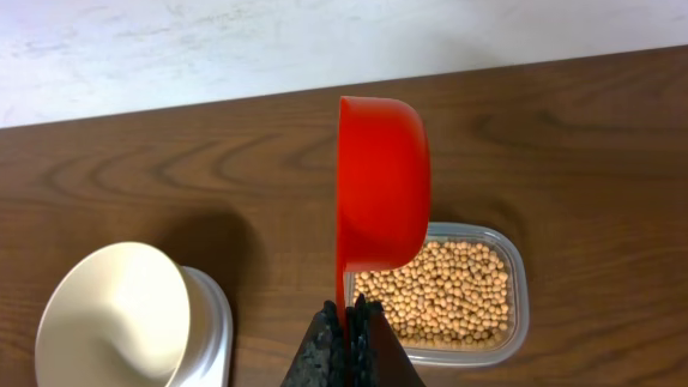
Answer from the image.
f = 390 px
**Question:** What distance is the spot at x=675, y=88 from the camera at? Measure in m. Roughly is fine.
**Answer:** Somewhere near 0.44 m.

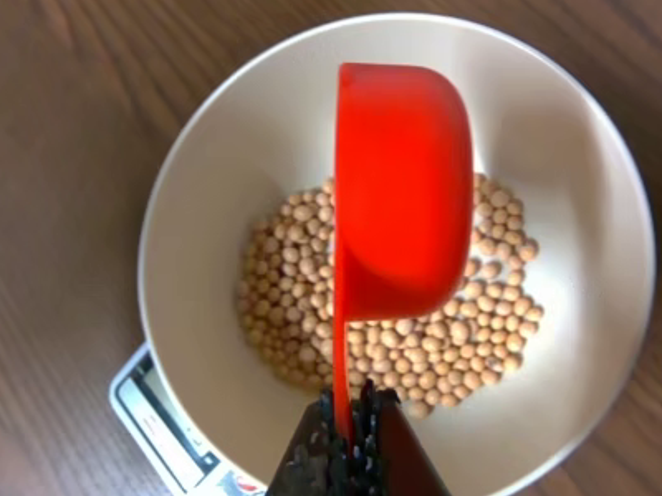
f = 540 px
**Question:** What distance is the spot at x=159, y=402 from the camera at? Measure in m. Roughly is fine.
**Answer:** Somewhere near 0.27 m.

